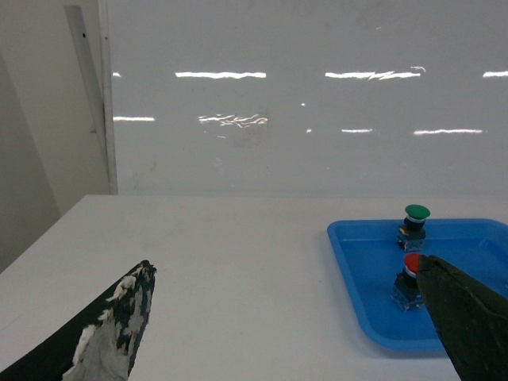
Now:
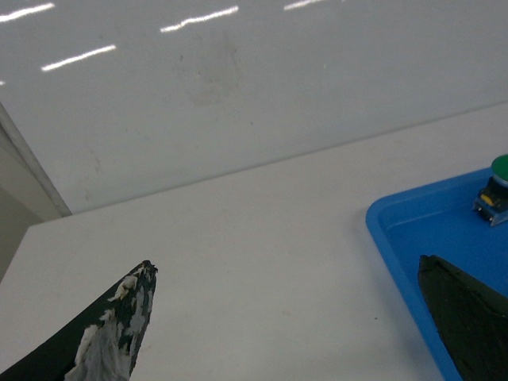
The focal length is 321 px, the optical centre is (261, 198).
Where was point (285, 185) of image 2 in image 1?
[279, 209]
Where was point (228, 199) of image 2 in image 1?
[237, 209]
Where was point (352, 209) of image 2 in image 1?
[321, 229]
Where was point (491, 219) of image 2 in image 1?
[404, 246]
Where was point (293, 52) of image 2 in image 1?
[305, 130]
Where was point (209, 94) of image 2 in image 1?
[245, 141]
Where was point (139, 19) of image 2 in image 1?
[219, 86]
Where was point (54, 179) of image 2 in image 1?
[118, 168]
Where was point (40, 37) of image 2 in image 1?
[157, 80]
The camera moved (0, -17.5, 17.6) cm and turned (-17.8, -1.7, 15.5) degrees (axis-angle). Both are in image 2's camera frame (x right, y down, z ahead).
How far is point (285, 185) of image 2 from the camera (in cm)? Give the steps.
In image 1: (279, 209)
Lens distortion: small
Without the rotation = (279, 209) rotated by (17.8, 1.7, -15.5) degrees = (278, 101)
Shift in y = 101 - 185 = -84 px
Pixels from centre = 101 - 198 = -97 px
Depth = (focal length × move down - pixels from centre × move ahead) / shift = (321 × (-17.5) - (-97) × 17.6) / (-84) = (-5617.5 - (-1707.2)) / (-84) = -3910.3 / (-84) = 46.6 cm
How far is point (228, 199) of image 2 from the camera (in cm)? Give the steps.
In image 1: (237, 209)
Lens distortion: small
Without the rotation = (237, 209) rotated by (17.8, 1.7, -15.5) degrees = (236, 113)
Shift in y = 113 - 199 = -86 px
Pixels from centre = 113 - 198 = -85 px
Depth = (focal length × move down - pixels from centre × move ahead) / shift = (321 × (-17.5) - (-85) × 17.6) / (-86) = (-5617.5 - (-1496)) / (-86) = -4121.5 / (-86) = 47.9 cm
